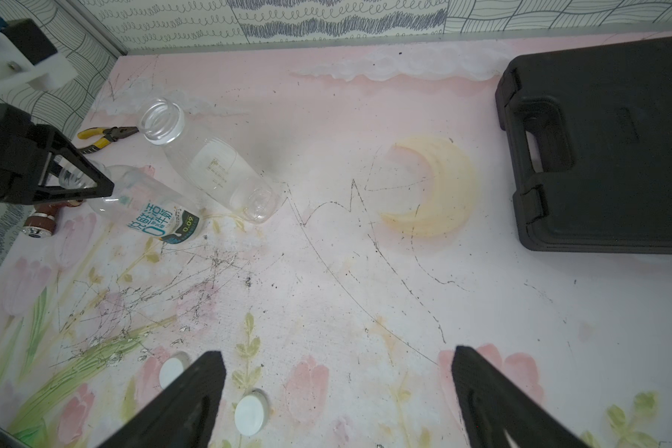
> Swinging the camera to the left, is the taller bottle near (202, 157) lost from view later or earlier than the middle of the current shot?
later
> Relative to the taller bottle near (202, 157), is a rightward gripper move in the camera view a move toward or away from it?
away from
